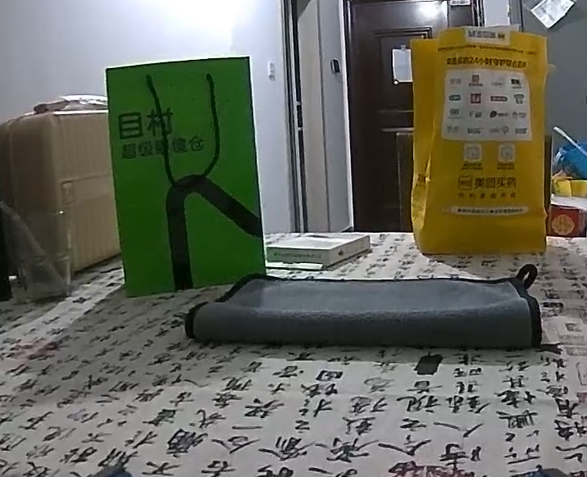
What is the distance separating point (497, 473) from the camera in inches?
10.90

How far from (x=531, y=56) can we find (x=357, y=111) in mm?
4496

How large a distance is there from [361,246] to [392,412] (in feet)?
1.688

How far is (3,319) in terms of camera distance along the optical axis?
639 millimetres

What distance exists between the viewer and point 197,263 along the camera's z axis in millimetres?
713

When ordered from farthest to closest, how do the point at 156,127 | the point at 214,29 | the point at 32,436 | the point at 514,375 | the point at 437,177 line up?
the point at 214,29 > the point at 437,177 > the point at 156,127 > the point at 514,375 > the point at 32,436

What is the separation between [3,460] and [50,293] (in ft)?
1.399

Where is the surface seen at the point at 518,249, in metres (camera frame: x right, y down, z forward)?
(0.310, 0.010, 0.805)

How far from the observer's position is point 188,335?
1.693ft

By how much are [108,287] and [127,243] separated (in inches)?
3.67

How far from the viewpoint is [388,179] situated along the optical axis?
5118 mm

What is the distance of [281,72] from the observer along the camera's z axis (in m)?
3.883

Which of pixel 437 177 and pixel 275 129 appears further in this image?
pixel 275 129

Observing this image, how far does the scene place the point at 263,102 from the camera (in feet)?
11.862

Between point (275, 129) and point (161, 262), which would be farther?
point (275, 129)

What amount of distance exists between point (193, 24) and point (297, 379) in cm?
308.8

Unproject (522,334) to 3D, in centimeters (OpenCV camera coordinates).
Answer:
(17.5, 7.1, 44.0)

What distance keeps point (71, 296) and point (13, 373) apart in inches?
10.44

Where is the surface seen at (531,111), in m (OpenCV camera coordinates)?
(0.312, -0.177, 0.759)

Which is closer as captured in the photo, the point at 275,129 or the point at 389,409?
the point at 389,409

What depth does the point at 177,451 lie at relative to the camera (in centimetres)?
32.7

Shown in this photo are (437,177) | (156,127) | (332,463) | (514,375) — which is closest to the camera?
(332,463)

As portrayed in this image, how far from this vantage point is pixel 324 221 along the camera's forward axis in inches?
186.62
